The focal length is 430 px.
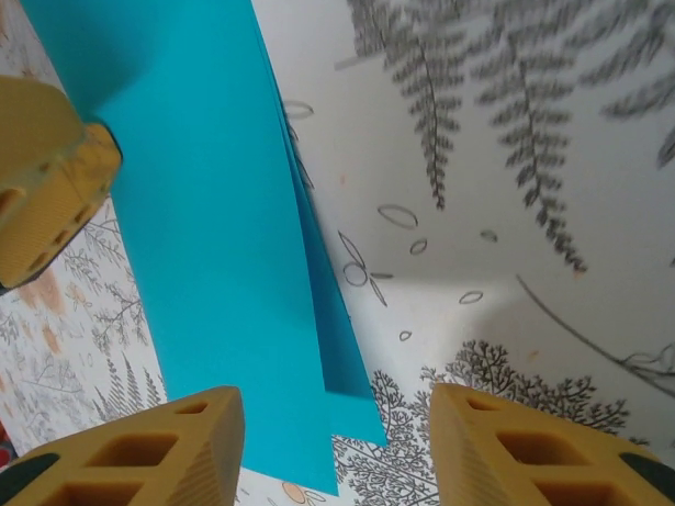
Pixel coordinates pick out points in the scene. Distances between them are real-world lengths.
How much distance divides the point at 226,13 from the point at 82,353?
22.7 centimetres

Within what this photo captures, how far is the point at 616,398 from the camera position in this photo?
0.082 metres

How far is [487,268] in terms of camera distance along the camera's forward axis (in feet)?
0.289

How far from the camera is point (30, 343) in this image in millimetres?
318

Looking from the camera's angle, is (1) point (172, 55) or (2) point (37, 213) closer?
(1) point (172, 55)

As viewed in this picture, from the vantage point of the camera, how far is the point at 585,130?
7.0cm

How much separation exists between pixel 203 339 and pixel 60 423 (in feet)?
0.905

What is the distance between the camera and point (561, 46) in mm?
68

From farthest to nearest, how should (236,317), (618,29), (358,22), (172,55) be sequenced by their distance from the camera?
(236,317), (172,55), (358,22), (618,29)

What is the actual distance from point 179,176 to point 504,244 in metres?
0.100

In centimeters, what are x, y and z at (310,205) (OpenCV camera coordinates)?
(-0.7, -1.2, 11.0)

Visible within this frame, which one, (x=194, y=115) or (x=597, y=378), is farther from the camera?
(x=194, y=115)

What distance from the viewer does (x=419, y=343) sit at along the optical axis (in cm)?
10.5

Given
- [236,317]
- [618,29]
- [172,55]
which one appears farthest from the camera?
[236,317]

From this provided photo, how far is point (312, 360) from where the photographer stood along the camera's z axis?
0.425 feet

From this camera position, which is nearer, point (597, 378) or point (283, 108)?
point (597, 378)

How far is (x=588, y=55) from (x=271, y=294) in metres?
0.097

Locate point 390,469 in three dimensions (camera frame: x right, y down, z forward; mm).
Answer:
(16, 64, 128)

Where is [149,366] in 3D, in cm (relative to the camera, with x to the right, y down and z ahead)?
(-8.9, 5.4, 20.4)

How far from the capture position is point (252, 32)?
10.1cm

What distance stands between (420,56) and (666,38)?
3.7cm

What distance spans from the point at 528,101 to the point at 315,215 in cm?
5.6

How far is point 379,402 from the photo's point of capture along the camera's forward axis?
12.0cm
